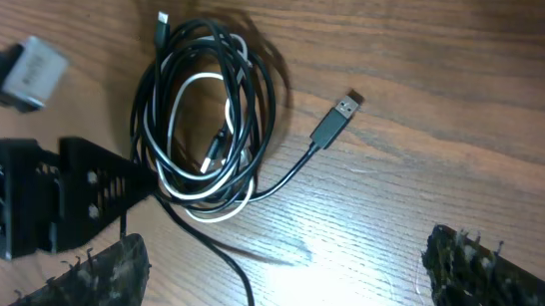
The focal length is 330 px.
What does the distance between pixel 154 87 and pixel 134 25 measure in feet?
0.24

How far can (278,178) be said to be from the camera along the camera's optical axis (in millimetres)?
250

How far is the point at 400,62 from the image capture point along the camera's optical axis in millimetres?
207

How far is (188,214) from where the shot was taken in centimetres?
29.1

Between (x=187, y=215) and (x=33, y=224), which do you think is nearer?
(x=33, y=224)

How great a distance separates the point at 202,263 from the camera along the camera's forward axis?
288mm

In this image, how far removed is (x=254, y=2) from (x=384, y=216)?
0.19 meters

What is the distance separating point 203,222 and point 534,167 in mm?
241

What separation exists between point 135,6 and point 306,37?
0.576 feet

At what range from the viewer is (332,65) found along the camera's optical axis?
0.23 m

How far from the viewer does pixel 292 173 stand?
24.3 cm

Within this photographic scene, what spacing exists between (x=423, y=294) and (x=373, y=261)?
3.6 cm

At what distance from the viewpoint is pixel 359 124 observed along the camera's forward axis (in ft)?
0.73

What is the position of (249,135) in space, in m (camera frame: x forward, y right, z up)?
(0.249, -0.018, 0.014)

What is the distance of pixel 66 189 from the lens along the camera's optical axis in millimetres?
189

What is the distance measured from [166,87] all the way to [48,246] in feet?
0.49

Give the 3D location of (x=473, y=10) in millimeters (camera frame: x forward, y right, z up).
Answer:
(188, 120, 85)

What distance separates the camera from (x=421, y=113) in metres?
0.20

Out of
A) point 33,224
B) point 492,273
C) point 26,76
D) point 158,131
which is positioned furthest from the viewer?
point 158,131

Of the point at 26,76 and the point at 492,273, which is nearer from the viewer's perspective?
the point at 492,273

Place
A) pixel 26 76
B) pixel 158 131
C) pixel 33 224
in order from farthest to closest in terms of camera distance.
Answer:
pixel 158 131
pixel 26 76
pixel 33 224

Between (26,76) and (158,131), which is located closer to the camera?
(26,76)

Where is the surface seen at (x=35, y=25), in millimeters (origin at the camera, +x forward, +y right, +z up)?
(365, -268, 145)
